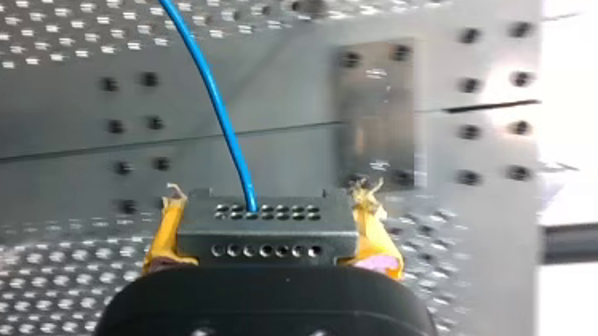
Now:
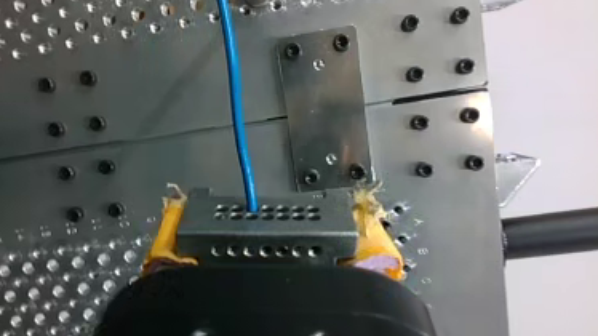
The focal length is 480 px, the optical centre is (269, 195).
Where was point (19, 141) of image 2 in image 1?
[82, 135]
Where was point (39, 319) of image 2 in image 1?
[88, 302]
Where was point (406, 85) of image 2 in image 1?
[463, 95]
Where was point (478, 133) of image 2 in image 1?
[527, 145]
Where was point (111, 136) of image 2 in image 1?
[169, 135]
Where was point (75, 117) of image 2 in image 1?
[137, 116]
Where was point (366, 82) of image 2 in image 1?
[419, 92]
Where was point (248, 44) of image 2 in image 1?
[305, 51]
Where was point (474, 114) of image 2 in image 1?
[524, 126]
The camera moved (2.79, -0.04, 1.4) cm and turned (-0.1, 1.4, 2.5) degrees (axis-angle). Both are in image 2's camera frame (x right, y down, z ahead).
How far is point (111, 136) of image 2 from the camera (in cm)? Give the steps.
Match in image 1: (169, 135)
Lens distortion: small
Without the rotation = (169, 135) rotated by (0.1, -1.4, -2.5) degrees = (154, 139)
Disparity in x = 154 - 111 = 43 px
Pixels from centre = 154 - 269 = -115 px
Depth = (focal length * move right - pixels from centre * move ahead) / disparity = (480 * 2.79 - (-115) * 1.4) / 43 = (1339.2 - (-161)) / 43 = 1500.2 / 43 = 34.9 cm
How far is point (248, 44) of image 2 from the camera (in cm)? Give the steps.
Match in image 1: (305, 51)
Lens distortion: small
Without the rotation = (305, 51) rotated by (0.1, -1.4, -2.5) degrees = (287, 49)
Disparity in x = 287 - 248 = 39 px
Pixels from centre = 287 - 269 = 18 px
Depth = (focal length * move right - pixels from centre * move ahead) / disparity = (480 * 2.79 - 18 * 1.4) / 39 = (1339.2 - 25.2) / 39 = 1314 / 39 = 33.7 cm
